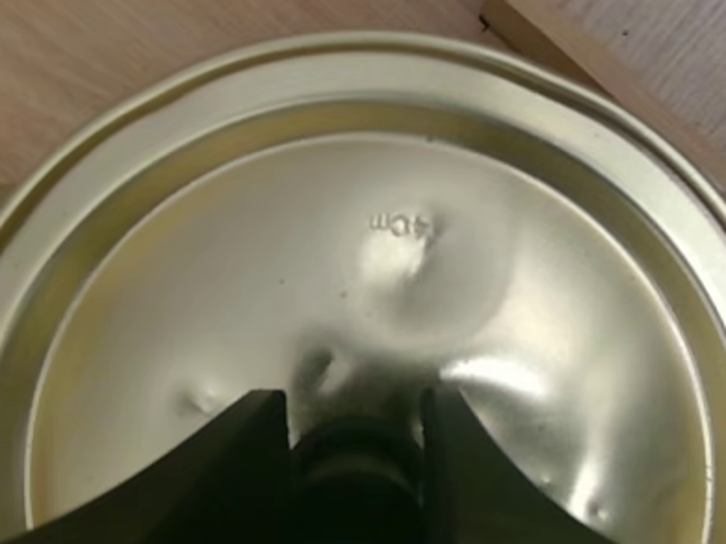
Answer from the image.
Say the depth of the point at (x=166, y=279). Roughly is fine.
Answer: Maybe 6 in.
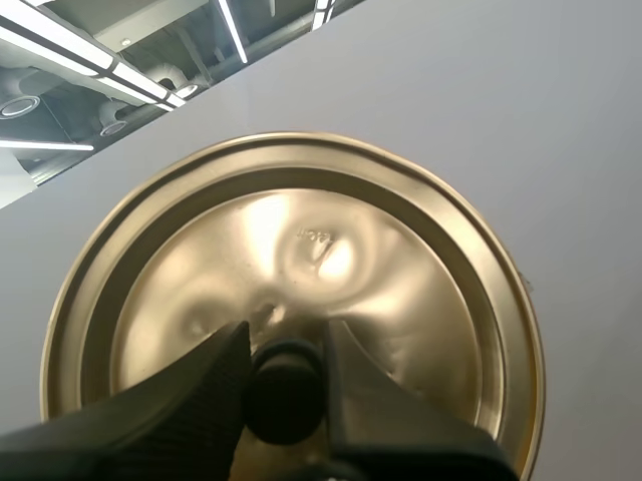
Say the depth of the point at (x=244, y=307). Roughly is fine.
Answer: Maybe 6 in.
